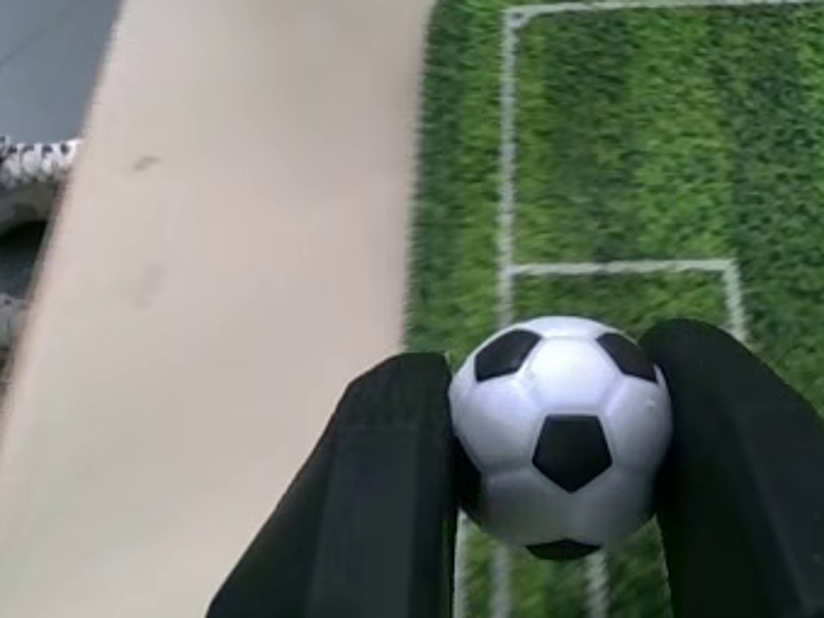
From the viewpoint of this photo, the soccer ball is 0.08 m away.
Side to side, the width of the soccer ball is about 0.02 m.
